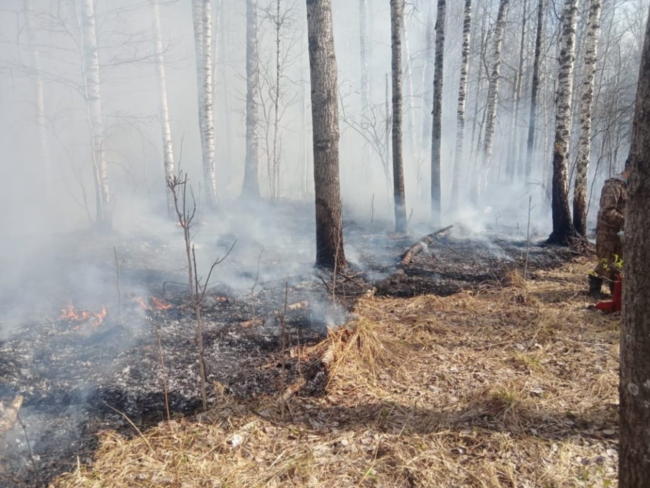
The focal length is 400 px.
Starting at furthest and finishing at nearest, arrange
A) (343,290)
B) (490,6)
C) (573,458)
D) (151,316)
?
(490,6), (343,290), (151,316), (573,458)

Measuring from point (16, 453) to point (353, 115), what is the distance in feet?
102

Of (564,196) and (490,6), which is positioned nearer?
(564,196)

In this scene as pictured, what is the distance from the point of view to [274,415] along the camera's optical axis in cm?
331

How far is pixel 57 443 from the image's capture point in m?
3.00

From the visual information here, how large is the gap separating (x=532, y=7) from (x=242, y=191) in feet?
91.8

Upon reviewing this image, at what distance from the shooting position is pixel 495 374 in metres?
3.89

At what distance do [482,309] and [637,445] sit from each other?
4088 millimetres

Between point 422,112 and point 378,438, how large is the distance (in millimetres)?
31408

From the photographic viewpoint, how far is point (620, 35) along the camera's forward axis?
1959 centimetres

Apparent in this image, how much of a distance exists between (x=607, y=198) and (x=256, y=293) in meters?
5.17

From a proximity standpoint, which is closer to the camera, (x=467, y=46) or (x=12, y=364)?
(x=12, y=364)

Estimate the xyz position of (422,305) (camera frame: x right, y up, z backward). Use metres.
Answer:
(1.41, -0.89, -5.75)

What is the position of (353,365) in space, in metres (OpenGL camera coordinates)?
(0.29, -1.22, -4.02)

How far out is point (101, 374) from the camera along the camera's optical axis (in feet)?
12.7

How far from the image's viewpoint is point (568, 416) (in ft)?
10.5

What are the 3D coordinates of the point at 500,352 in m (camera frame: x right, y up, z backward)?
(1.91, -1.18, -4.35)

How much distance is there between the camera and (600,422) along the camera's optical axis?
3.09 metres

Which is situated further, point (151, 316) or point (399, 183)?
point (399, 183)

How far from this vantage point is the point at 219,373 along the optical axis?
155 inches

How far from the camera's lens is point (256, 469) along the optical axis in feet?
9.01

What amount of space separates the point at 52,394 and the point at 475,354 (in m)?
4.13

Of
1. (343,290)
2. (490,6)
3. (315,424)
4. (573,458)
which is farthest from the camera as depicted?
(490,6)
